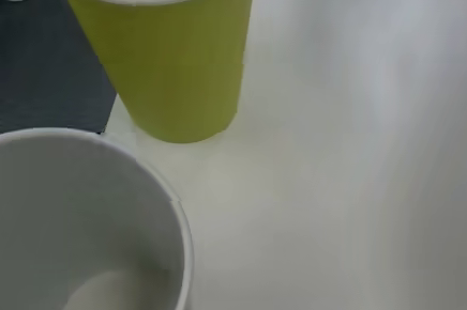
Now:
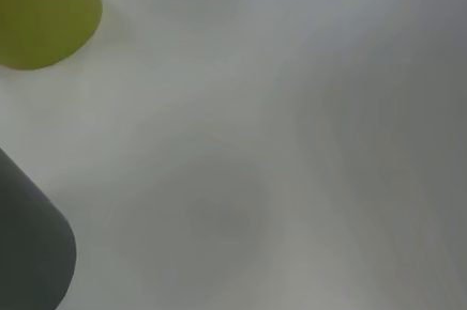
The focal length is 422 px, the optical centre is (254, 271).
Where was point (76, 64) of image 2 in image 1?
[212, 150]
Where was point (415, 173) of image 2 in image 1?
out of view
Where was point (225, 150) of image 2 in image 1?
[333, 272]
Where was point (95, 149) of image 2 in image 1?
[222, 238]
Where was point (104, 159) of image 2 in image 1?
[228, 251]
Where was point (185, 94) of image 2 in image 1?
[306, 209]
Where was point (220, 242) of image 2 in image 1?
out of view
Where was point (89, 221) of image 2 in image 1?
[209, 306]
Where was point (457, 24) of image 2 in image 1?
out of view
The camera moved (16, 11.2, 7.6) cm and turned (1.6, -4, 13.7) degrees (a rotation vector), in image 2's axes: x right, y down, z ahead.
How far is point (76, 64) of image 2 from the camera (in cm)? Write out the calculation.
Same point in image 1: (212, 150)
Lens distortion: small
With the camera's turn undone = (212, 150) rotated by (-1.6, 4, -13.7) degrees = (216, 173)
Parallax in x = 216 - 76 = 140 px
Pixels from centre = 216 - 254 = -38 px
Depth = (focal length * move right - pixels from centre * move ahead) / parallax = (422 * 16 - (-38) * 7.6) / 140 = (6752 - (-288.8)) / 140 = 7040.8 / 140 = 50.3 cm
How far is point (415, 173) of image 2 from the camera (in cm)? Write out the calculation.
Same point in image 1: out of view, so can't triangulate
Depth: about 39.1 cm
